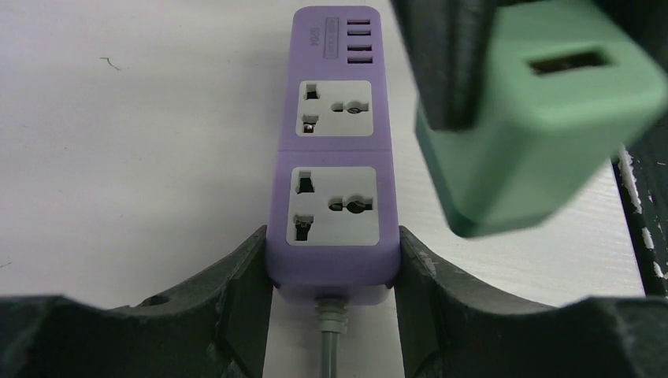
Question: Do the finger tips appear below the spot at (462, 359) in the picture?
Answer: No.

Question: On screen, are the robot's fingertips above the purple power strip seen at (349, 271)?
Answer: Yes.

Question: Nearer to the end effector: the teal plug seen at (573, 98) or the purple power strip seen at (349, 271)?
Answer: Between the purple power strip seen at (349, 271) and the teal plug, the closer to the fingers is the purple power strip.

